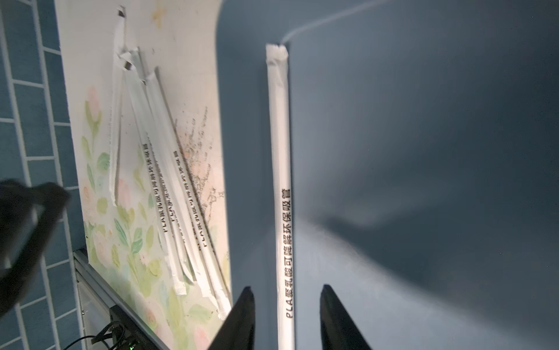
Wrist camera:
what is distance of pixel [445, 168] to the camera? It's 0.091 m away.
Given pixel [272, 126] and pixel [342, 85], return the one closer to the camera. That would be pixel [342, 85].
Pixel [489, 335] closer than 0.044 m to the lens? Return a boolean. False
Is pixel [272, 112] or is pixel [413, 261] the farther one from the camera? Probably pixel [272, 112].
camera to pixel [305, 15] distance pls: About 0.109 m.
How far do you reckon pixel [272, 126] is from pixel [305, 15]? Best guess: 0.060 m.
